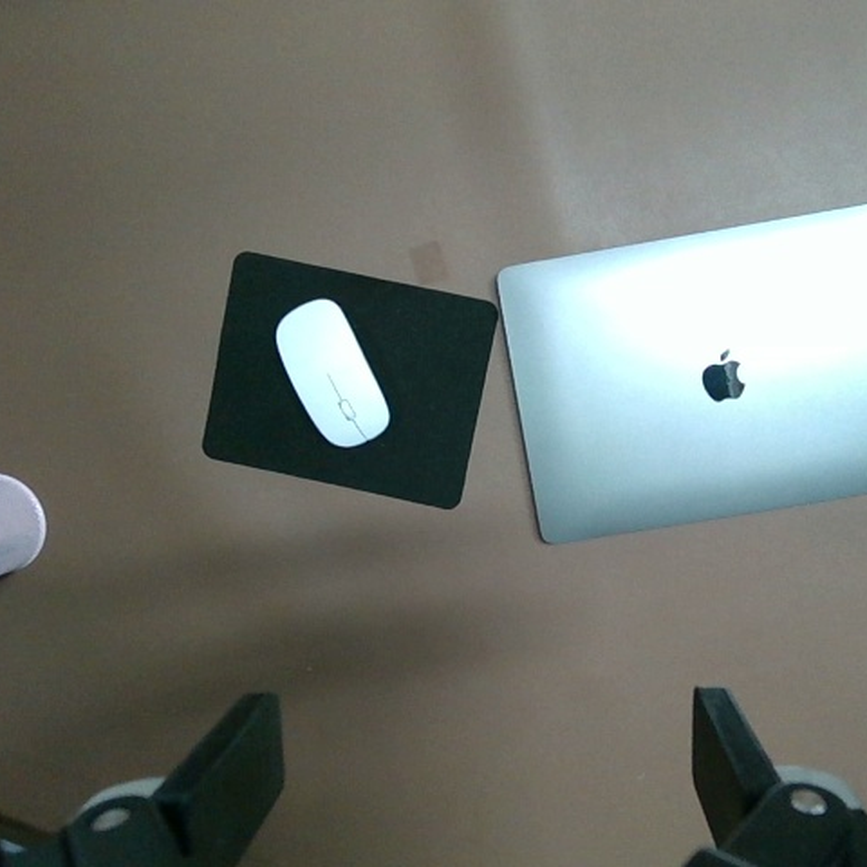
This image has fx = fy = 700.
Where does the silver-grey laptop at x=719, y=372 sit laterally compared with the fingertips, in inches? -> Right 6 inches
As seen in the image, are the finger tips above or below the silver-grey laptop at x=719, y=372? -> Below
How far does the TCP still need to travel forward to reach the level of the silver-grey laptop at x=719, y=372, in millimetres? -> 365 millimetres
